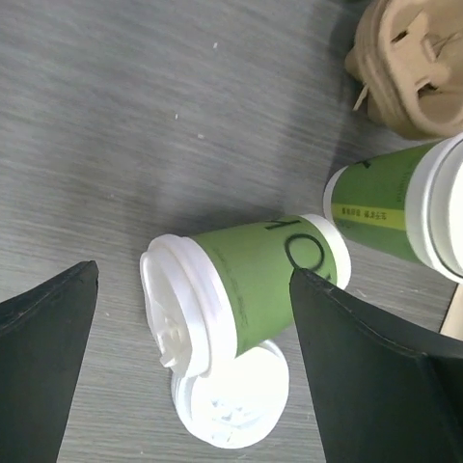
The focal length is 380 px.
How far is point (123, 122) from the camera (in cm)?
25.3
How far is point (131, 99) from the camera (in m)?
0.252
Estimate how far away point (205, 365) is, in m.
0.200
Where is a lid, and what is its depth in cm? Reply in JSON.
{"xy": [231, 409], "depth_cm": 26.6}
